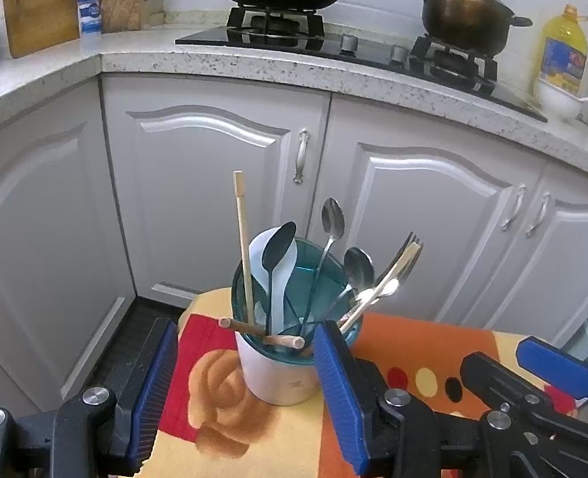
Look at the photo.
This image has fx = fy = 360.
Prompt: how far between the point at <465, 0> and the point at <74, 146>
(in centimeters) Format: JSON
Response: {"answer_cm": 86.5}

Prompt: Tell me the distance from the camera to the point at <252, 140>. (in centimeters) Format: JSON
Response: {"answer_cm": 64.0}

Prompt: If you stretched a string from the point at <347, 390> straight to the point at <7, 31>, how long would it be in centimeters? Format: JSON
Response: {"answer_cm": 94.0}

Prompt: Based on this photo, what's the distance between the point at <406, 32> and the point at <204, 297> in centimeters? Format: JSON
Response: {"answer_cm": 98.6}

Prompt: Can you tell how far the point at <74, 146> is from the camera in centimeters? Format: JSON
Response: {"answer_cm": 56.8}

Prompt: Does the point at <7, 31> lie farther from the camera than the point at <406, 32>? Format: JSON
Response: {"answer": false}

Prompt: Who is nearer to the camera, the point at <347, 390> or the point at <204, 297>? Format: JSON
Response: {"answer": "point at <347, 390>"}

